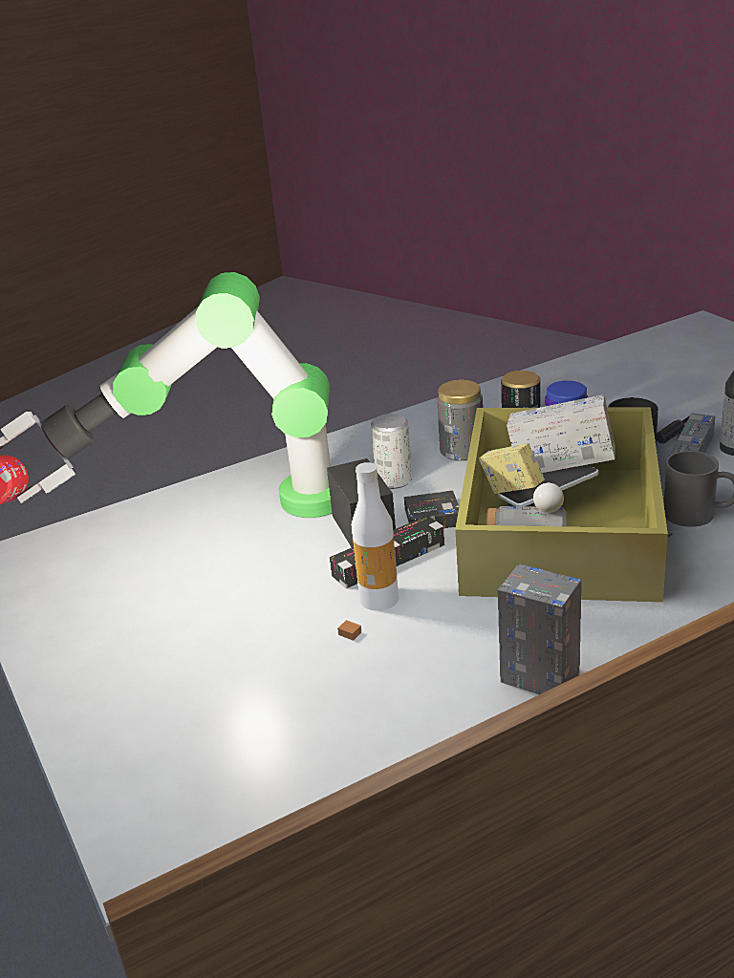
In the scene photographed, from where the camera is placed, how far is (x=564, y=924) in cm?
108.1

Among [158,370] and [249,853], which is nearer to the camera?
[249,853]

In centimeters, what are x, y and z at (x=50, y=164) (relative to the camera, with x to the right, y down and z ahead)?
(-137.5, -140.8, 457.4)

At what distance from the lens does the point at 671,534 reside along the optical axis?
1.691 m

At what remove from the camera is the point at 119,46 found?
468.5 centimetres

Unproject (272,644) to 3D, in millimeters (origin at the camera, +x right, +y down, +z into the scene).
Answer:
(-138, 227, 1540)

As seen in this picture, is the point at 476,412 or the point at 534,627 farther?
the point at 476,412

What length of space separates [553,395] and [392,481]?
0.342 meters

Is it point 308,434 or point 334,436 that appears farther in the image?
point 334,436

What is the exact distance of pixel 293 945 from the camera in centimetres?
88.2

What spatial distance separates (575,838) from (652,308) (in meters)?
3.770

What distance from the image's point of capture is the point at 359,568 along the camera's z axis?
1562mm

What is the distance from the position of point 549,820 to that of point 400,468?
3.136 ft

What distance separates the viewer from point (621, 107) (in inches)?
164.50

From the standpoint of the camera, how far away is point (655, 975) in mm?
1227

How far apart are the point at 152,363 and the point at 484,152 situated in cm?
328.1

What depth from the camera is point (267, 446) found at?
410.9 cm
